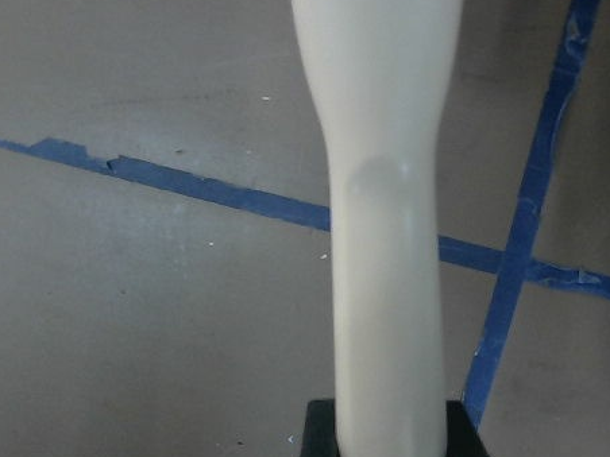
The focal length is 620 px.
- camera-to-pixel column 485, row 380 distance: 248 millimetres
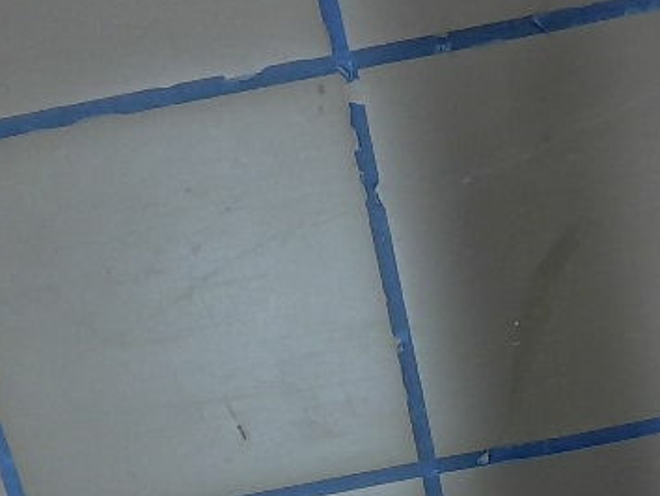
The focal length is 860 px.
- camera-to-pixel column 521, row 467 distance: 506 millimetres
